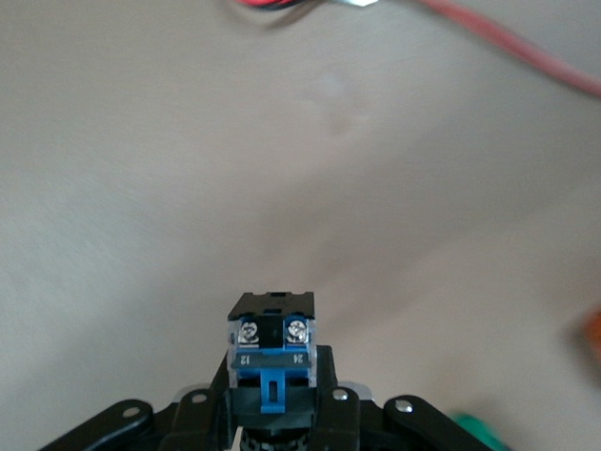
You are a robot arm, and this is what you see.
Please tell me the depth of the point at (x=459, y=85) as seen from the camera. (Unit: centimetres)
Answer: About 18.8 cm.
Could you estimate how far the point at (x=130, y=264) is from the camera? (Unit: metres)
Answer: About 0.204 m.
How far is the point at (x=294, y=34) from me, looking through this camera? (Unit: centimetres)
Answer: About 17.8 cm.
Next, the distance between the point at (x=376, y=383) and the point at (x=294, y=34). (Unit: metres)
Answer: About 0.207 m.
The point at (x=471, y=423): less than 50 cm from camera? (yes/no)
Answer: Yes.
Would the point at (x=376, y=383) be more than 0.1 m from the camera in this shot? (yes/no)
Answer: Yes.
